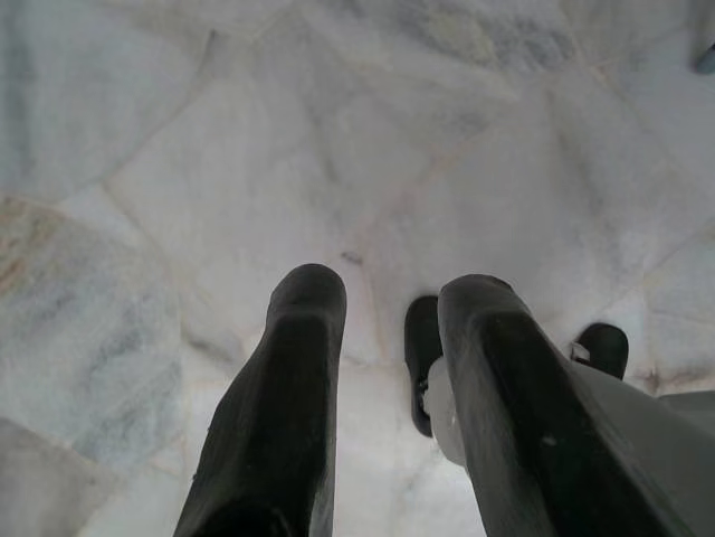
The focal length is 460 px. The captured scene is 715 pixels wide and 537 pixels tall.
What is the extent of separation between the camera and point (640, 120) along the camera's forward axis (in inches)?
24.88

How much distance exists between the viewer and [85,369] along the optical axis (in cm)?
67.0

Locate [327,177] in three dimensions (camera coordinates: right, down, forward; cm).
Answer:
(-4.8, -13.2, 64.6)

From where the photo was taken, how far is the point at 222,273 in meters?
0.656

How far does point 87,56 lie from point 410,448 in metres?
0.736

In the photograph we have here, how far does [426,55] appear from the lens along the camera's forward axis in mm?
639

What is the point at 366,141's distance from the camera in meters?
0.643

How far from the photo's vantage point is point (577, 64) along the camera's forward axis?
633mm

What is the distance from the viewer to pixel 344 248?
25.44 inches

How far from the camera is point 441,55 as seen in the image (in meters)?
0.638

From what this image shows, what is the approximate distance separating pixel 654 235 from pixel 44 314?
2.916 ft

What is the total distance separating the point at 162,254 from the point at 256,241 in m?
0.140

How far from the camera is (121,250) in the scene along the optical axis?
0.664 meters

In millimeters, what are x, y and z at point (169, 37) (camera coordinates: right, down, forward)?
(-280, -339, 655)

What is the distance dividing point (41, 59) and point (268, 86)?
34.2 centimetres

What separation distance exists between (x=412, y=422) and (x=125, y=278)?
0.465 metres

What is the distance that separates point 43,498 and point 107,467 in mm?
109

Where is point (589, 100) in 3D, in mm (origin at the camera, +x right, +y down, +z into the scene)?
(318, -239, 633)
